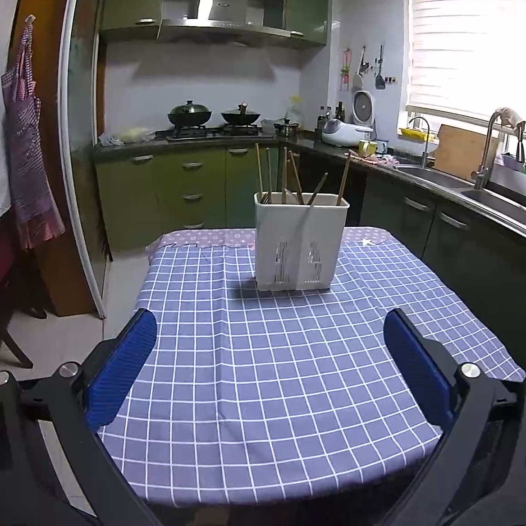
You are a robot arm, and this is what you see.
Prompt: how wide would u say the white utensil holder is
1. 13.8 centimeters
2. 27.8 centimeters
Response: 1. 13.8 centimeters

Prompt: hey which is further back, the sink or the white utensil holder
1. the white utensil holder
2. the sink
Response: 2. the sink

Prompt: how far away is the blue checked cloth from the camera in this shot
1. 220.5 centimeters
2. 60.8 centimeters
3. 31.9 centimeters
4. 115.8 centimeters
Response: 3. 31.9 centimeters

